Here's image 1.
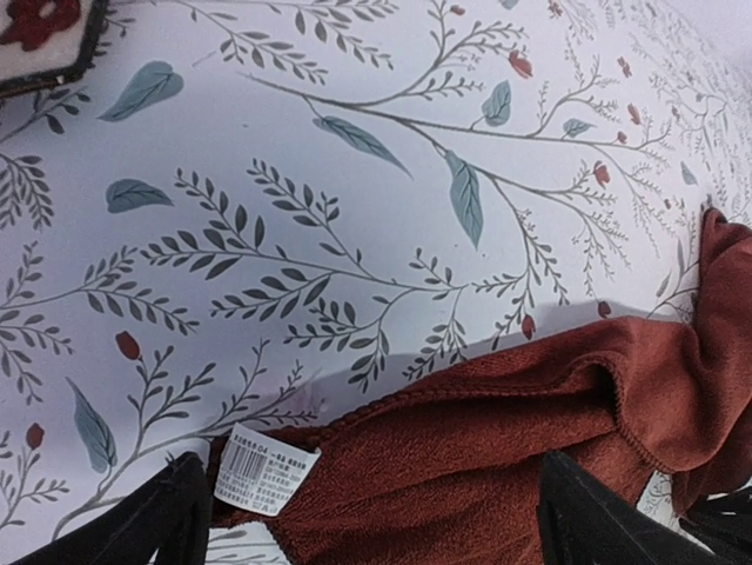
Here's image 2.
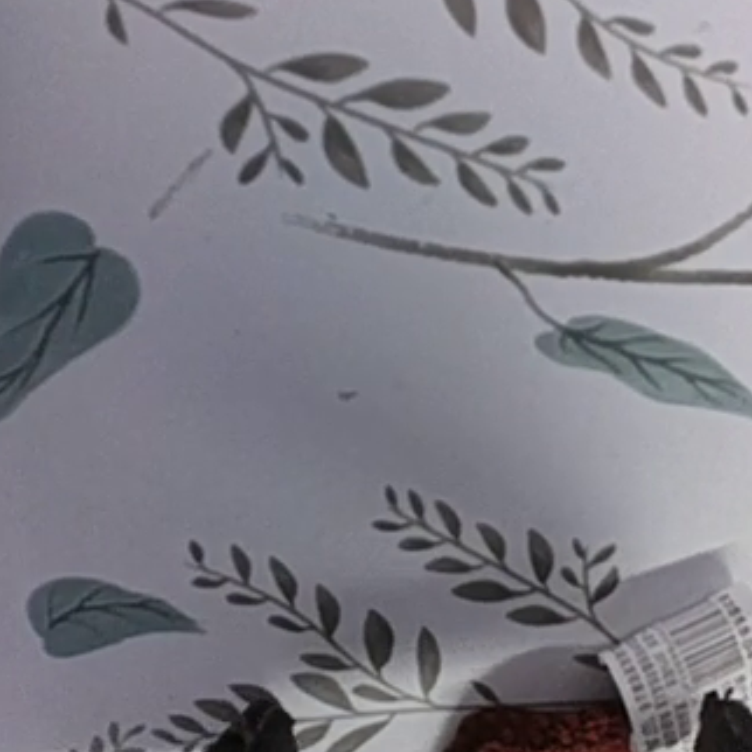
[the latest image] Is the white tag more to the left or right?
right

